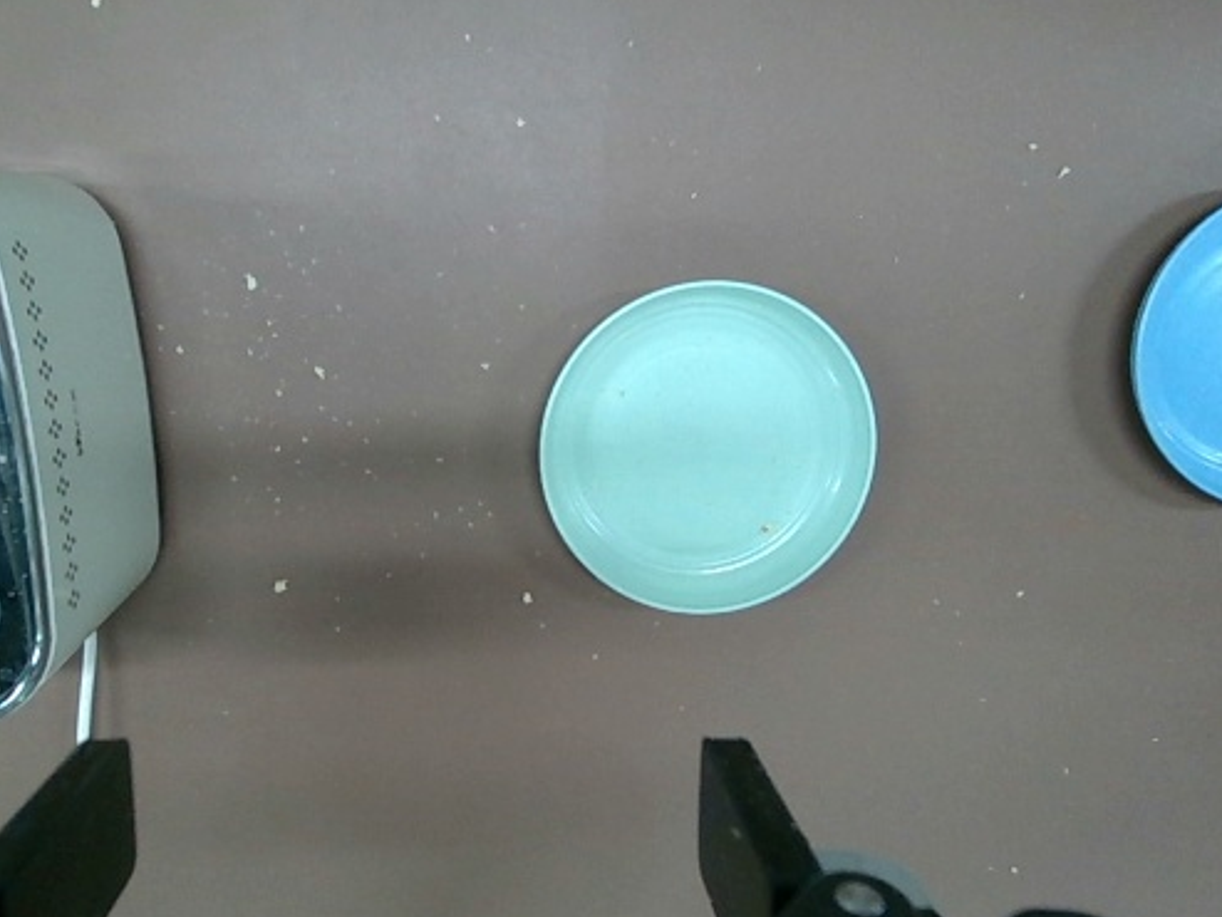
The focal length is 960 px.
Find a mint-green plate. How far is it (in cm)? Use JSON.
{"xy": [707, 434], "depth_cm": 57.7}
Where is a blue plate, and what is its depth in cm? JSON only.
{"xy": [1203, 315], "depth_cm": 57.4}
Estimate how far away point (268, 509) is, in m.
0.581
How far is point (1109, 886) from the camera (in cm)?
63.5
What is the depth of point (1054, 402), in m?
0.586
